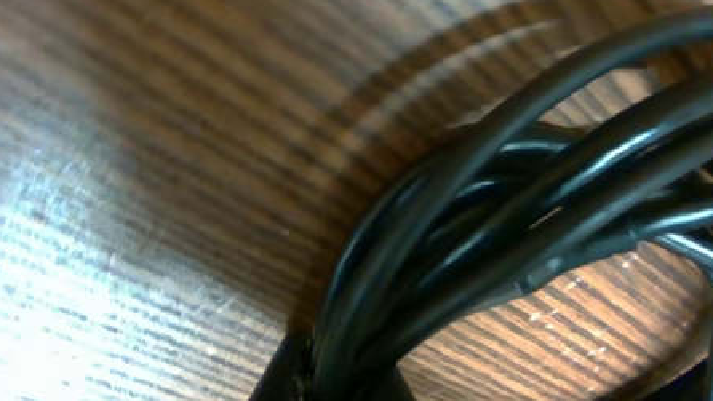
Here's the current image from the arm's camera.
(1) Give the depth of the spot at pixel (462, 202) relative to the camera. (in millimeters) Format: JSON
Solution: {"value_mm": 81}
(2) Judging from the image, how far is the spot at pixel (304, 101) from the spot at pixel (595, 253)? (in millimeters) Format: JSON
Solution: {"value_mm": 49}
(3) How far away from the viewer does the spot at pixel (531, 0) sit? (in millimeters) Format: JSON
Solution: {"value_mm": 71}
